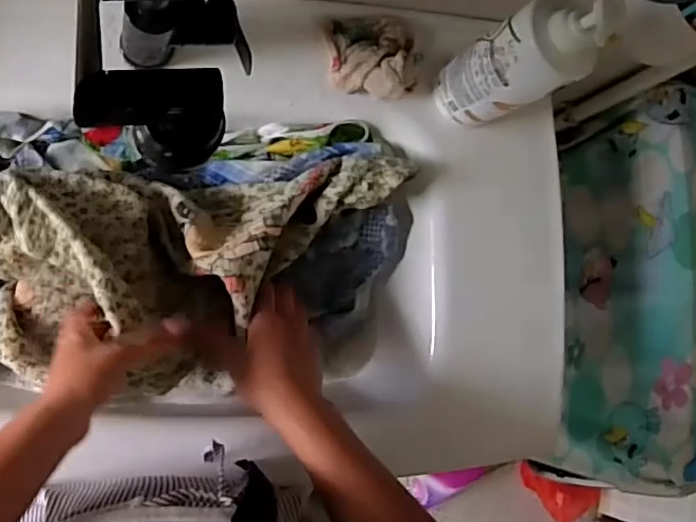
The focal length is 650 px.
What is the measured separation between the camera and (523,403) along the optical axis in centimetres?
70.1

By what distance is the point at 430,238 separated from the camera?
66.8cm

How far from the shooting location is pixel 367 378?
2.213ft

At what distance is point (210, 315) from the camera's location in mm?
576

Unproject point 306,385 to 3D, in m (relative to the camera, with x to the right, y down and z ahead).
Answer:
(-0.031, 0.102, 0.531)

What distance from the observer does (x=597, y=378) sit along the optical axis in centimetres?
96.2

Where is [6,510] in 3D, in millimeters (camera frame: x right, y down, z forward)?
(-212, 175, 368)

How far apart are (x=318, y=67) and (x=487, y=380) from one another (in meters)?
0.364

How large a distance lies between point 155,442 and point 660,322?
68.3 centimetres

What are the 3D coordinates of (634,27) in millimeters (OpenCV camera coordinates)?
(306, -216, 589)

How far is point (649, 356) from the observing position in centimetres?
85.7

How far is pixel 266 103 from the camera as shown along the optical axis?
61.5 cm

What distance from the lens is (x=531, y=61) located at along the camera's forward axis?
50.6 cm

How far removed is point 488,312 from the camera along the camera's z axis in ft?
2.157
